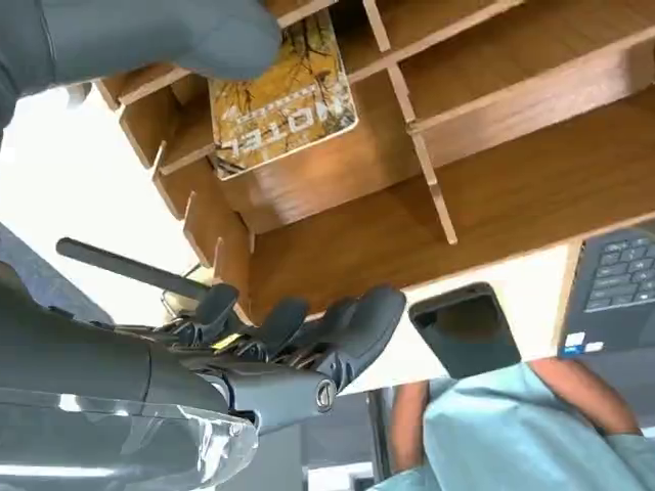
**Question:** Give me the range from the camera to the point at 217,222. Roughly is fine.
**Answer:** Around 21 centimetres

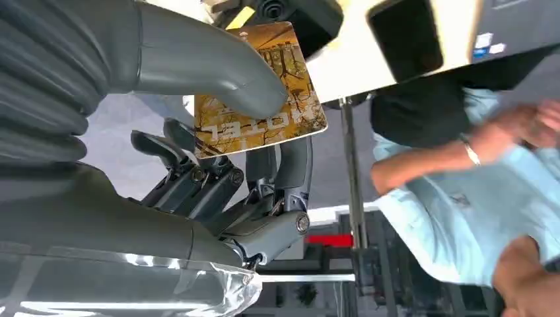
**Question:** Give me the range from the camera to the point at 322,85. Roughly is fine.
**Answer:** Around 54 centimetres

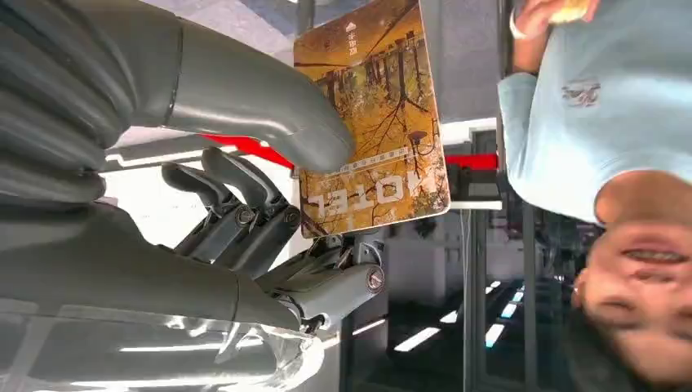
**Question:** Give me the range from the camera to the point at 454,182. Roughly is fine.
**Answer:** Around 90 centimetres

